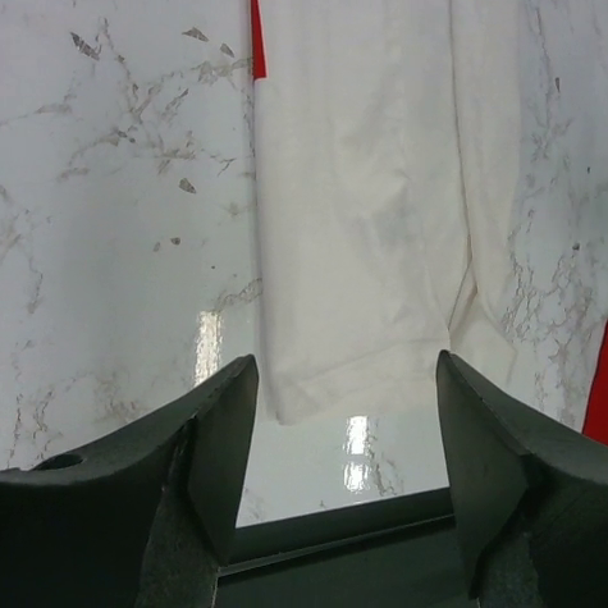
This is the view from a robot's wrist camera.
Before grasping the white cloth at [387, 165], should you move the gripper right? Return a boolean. True
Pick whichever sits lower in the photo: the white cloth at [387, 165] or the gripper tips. The gripper tips
